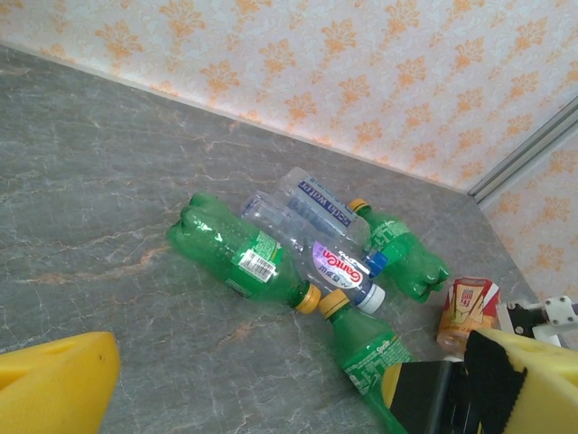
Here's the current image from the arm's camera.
Input: What's the distance to the Sprite bottle near (366, 353) from the camera position, in metres? Reply in plain English.
Output: Judging by eye, the Sprite bottle near (366, 353) is 0.319 meters from the camera.
Input: What's the distance to the Ganten bottle near (339, 267) from the camera position, in metres? Reply in plain English.
Output: Judging by eye, the Ganten bottle near (339, 267) is 0.367 meters from the camera.
Input: What's the distance to the point at (515, 123) from the camera position, in metres? Reply in plain English.
Output: Judging by eye, the point at (515, 123) is 0.694 meters from the camera.
